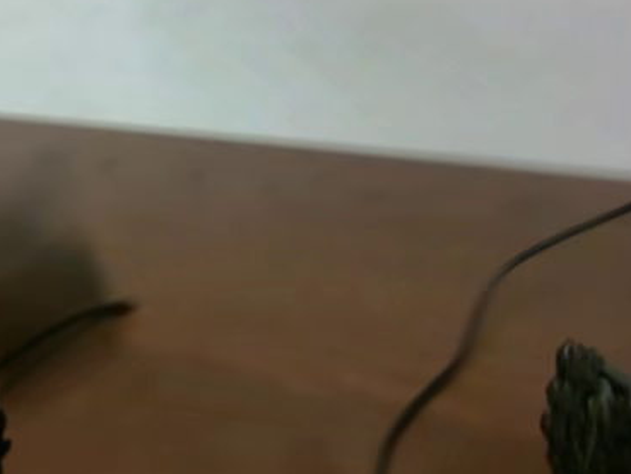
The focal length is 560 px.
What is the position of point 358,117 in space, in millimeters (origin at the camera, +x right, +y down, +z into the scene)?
(46, -132, 613)

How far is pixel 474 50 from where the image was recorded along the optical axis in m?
0.55

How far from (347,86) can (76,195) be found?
309mm

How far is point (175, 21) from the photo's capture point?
0.61 m

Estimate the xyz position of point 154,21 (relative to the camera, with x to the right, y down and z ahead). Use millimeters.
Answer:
(-186, -250, 617)

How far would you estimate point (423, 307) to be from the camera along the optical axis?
388 mm

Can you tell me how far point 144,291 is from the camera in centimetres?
41.0

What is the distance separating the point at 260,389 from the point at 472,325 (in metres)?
0.14

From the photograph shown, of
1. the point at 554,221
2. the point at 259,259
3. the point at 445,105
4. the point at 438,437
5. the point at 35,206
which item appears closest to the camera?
the point at 438,437

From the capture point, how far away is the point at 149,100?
67.5cm

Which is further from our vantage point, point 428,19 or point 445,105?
point 445,105

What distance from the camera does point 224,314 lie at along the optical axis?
38.7 centimetres

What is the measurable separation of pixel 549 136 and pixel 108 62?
1.681 ft

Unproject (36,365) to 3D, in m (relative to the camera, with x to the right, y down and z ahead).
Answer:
(-0.180, 0.083, 0.346)

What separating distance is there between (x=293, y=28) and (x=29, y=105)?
407 mm

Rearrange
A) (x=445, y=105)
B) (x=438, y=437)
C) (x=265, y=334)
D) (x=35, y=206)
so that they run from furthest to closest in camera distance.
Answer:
(x=445, y=105)
(x=35, y=206)
(x=265, y=334)
(x=438, y=437)

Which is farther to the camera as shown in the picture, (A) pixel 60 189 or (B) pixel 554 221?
(A) pixel 60 189

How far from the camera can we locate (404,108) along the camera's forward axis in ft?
1.95

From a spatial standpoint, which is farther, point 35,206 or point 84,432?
point 35,206

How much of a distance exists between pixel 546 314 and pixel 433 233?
0.12 m

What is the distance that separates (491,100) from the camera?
566 millimetres

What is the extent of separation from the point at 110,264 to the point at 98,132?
0.32 m

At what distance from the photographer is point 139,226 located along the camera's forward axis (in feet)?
1.62
